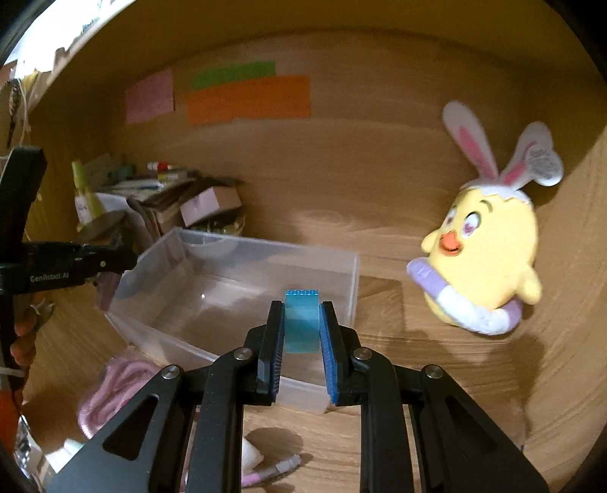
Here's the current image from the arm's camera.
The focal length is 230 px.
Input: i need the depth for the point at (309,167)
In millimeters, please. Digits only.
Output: 322
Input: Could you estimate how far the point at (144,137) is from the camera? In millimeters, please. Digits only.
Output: 347
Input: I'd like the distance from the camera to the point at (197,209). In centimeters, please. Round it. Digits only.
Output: 32
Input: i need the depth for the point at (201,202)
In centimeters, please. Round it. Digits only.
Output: 31
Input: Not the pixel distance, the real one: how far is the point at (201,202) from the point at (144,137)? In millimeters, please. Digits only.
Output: 226
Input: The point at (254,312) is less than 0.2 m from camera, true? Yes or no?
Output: No
